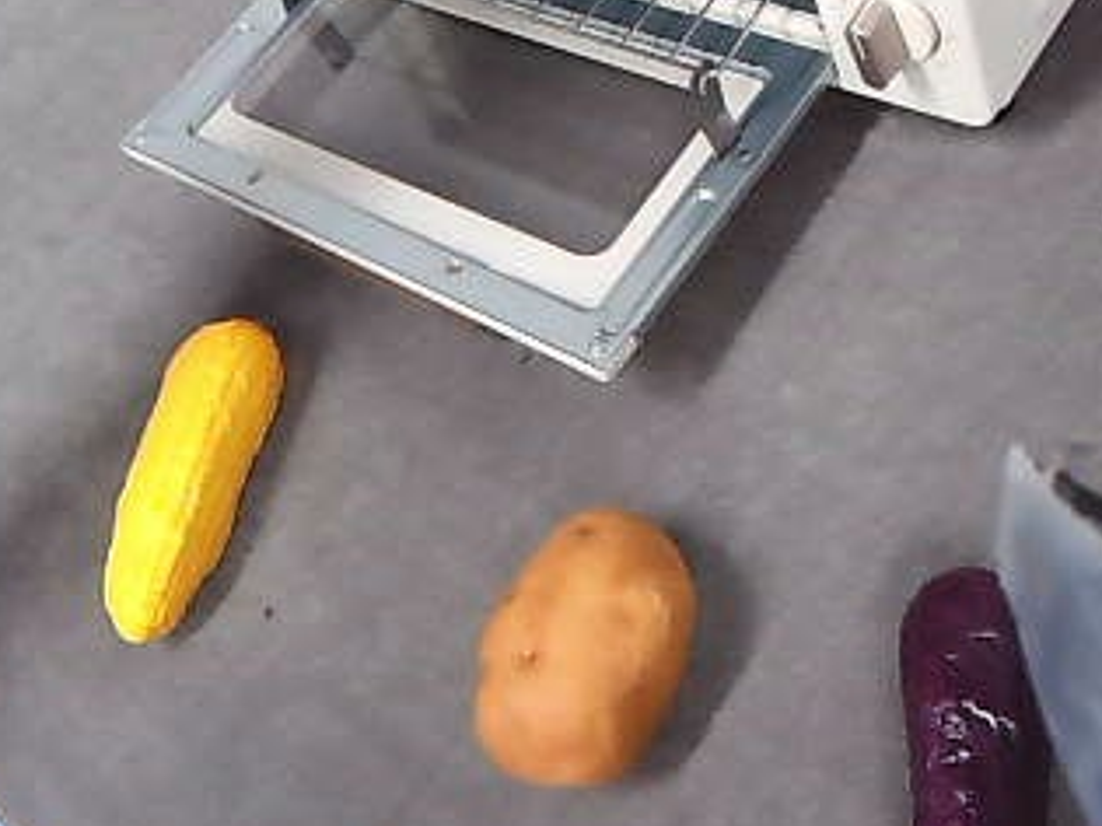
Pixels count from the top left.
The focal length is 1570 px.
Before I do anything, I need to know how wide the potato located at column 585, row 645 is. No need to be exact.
approximately 0.07 m

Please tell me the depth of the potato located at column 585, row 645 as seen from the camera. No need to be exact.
approximately 0.49 m

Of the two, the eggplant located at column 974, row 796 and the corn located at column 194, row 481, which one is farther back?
the corn

